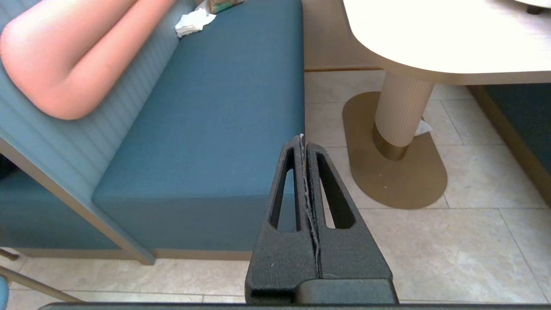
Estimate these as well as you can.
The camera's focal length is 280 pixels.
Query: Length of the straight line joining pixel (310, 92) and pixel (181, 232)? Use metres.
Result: 1.063 metres
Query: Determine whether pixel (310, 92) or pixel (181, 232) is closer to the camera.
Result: Pixel (181, 232)
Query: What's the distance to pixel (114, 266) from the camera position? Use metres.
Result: 1.009 metres
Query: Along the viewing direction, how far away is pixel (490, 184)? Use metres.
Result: 1.103 metres
